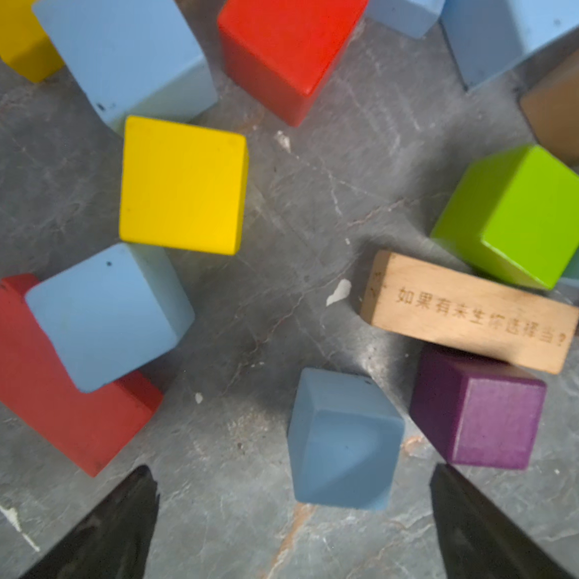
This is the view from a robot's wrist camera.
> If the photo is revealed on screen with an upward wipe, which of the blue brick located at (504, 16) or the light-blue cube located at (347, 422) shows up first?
the light-blue cube
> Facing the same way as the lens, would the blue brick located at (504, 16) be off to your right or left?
right
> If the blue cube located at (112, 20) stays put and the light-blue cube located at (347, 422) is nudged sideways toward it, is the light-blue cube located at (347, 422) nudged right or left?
left
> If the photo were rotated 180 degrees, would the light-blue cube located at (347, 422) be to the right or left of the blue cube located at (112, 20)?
left
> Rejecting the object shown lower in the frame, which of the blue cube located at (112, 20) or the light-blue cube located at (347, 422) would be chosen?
the blue cube
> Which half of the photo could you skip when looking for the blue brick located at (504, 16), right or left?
left
